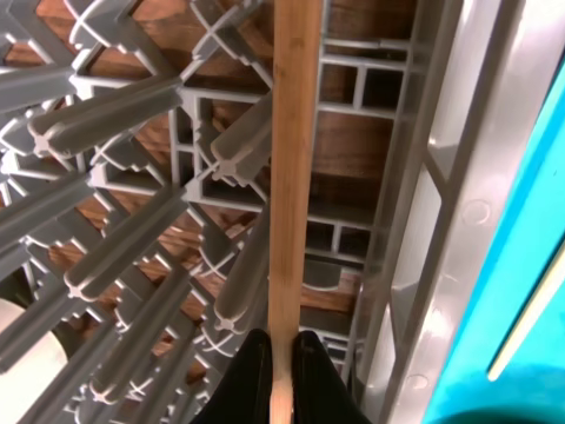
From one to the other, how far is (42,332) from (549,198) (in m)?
0.243

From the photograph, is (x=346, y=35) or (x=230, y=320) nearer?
(x=230, y=320)

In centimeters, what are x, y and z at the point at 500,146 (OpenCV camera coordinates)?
(4.2, -1.3, 7.3)

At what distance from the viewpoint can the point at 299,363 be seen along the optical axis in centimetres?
7.5

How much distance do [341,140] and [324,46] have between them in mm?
43

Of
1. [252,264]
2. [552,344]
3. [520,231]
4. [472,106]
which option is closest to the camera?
[472,106]

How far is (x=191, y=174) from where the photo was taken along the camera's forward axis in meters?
0.192

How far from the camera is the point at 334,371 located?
0.072 m

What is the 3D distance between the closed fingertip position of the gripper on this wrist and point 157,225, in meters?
0.095

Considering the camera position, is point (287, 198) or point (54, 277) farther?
point (54, 277)

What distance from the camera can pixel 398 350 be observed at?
10.8cm

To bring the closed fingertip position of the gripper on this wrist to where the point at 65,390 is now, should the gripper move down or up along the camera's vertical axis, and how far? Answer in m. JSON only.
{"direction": "down", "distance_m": 0.064}

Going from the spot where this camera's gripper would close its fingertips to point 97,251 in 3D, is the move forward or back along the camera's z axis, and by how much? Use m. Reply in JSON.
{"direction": "forward", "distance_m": 0.044}

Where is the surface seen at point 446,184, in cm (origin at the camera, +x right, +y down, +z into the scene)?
(3.6, -0.6, 8.4)

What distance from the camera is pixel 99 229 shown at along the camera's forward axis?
8.90 inches

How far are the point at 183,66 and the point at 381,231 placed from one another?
0.114 meters

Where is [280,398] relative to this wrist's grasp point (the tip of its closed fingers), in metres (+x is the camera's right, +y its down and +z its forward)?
(0.001, 0.013, 0.001)

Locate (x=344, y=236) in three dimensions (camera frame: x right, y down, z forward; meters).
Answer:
(0.031, 0.012, 0.191)

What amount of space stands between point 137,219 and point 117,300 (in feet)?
0.290

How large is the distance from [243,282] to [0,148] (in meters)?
0.163

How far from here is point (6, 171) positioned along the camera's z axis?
208mm

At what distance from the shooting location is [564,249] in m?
0.178

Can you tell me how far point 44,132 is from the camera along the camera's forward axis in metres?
0.101

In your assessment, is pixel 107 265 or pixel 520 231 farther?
pixel 520 231

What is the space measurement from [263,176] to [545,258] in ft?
0.469

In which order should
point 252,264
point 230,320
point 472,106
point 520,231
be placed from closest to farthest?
point 472,106, point 230,320, point 252,264, point 520,231

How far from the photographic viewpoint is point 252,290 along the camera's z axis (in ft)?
0.406
